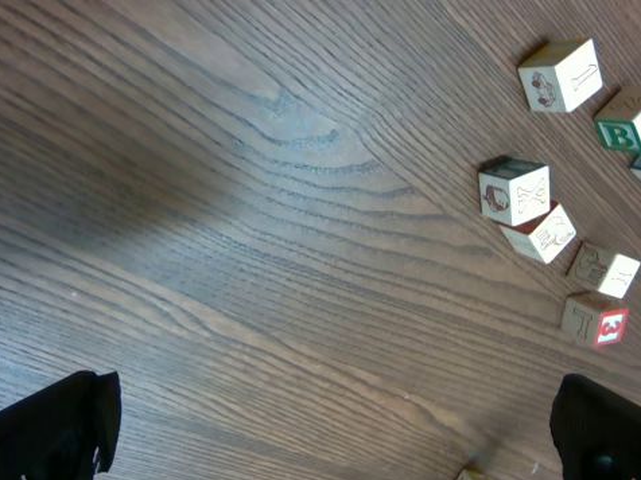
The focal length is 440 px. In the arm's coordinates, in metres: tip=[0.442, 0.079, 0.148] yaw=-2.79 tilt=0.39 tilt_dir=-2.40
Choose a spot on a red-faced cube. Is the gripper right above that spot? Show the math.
Red-faced cube: pixel (594, 313)
Spot straight below the gripper: (215, 222)
Gap right in the image ≈ 0.274 m
Gap up in the image ≈ -0.088 m
Image right, in the arm's axes = (cos(yaw), sin(yaw)) = (cos(-2.79), sin(-2.79)) = (-0.939, -0.344)
Image up, in the arm's axes = (-sin(yaw), cos(yaw)) = (0.344, -0.939)
Move = gap right · image right + gap up · image up = 0.274 · (-0.939, -0.344) + (-0.088) · (0.344, -0.939) = (-0.288, -0.012) m
Goal = tip + move = (0.442, 0.079) + (-0.288, -0.012) = (0.154, 0.067) m
Distance to move = √((-0.288)² + (-0.012)²) = 0.288 m
Lined up (within 0.02 m)? 0.288 ≥ 0.02, so no
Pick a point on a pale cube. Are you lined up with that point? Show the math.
Pale cube: pixel (636, 118)
Spot straight below the gripper: (215, 222)
Gap right in the image ≈ 0.261 m
Gap up in the image ≈ 0.055 m
Image right, in the arm's axes = (cos(yaw), sin(yaw)) = (cos(-2.79), sin(-2.79)) = (-0.939, -0.344)
Image up, in the arm's axes = (-sin(yaw), cos(yaw)) = (0.344, -0.939)
Move = gap right · image right + gap up · image up = 0.261 · (-0.939, -0.344) + 0.055 · (0.344, -0.939) = (-0.226, -0.141) m
Goal = tip + move = (0.442, 0.079) + (-0.226, -0.141) = (0.216, -0.062) m
Distance to move = √((-0.226)² + (-0.141)²) = 0.266 m
Lined up (within 0.02 m)? 0.266 ≥ 0.02, so no
